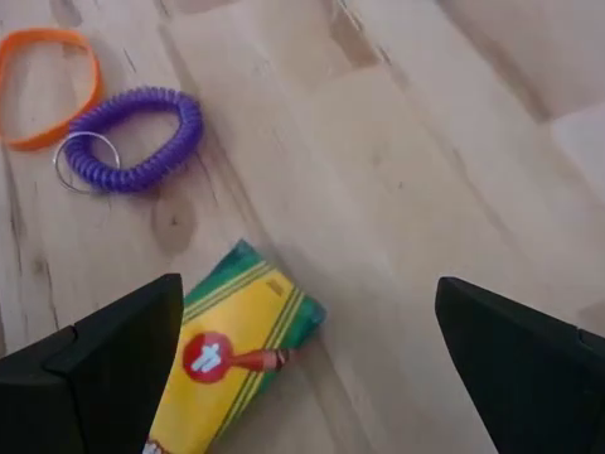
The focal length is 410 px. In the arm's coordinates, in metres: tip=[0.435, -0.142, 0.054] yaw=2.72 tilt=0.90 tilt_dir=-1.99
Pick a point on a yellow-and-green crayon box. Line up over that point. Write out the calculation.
Yellow-and-green crayon box: at (233, 360)
Going straight down, the gripper lands at: (307, 324)
Error right in the picture ≈ -0.021 m
Error up in the picture ≈ -0.011 m
Picture right, in the arm's axes = (cos(yaw), sin(yaw)) = (cos(2.72), sin(2.72)) = (-0.912, 0.409)
Picture up, in the arm's axes = (-sin(yaw), cos(yaw)) = (-0.409, -0.912)
Move = error right · picture right + error up · picture up = -0.021 · (-0.912, 0.409) + (-0.011) · (-0.409, -0.912) = (0.024, 0.001) m
New position = tip + move = (0.435, -0.142) + (0.024, 0.001) = (0.459, -0.141) m
Length of the move = √(0.024² + 0.001²) = 0.024 m
Lined up already (within 0.02 m)? 0.024 ≥ 0.02, so no
